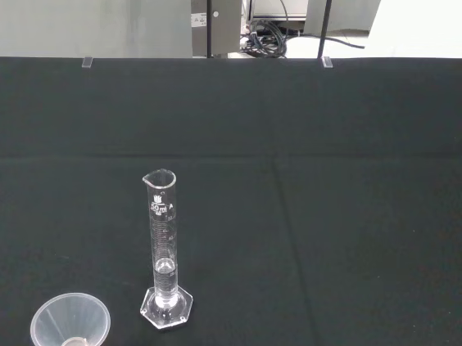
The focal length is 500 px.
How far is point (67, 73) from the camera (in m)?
0.994
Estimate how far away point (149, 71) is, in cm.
100.5
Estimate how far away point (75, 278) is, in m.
0.612
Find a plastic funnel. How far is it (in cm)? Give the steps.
Location: (70, 327)
Edges: (37, 311), (100, 344)
Span in the image = sqrt((100 - 37)^2 + (344 - 311)^2) = 71 px
Real span ≈ 6.2 cm
Depth = focal length * real span / span in the image = 500 * 6.2 / 71 = 43.7 cm
